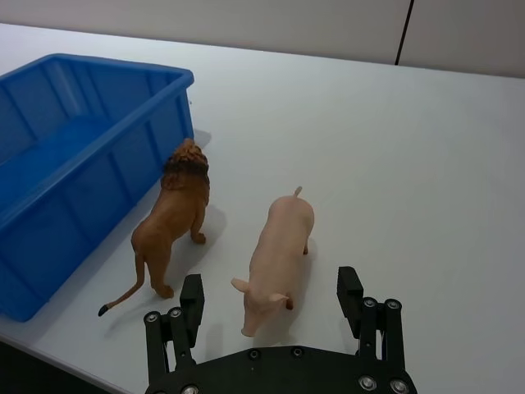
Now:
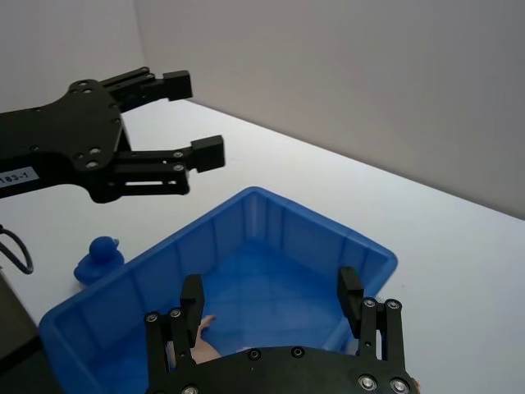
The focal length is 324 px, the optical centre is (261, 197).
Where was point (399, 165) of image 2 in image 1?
[230, 37]
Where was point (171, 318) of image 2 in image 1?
on the gripper
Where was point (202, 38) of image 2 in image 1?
out of view
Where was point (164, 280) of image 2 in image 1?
out of view
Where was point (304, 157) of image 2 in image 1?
[139, 49]
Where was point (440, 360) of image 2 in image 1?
[255, 158]
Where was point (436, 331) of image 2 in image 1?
[255, 141]
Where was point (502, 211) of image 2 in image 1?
[320, 55]
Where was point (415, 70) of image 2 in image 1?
out of view
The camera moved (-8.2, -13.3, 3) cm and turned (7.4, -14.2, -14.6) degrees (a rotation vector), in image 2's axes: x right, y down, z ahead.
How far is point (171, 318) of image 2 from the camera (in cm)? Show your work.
Match in image 1: it moves with the camera, so can't triangulate
Depth by eye ≈ 14.6 cm
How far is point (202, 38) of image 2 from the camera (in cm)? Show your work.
Match in image 1: out of view, so can't triangulate
Depth by eye ≈ 67.6 cm
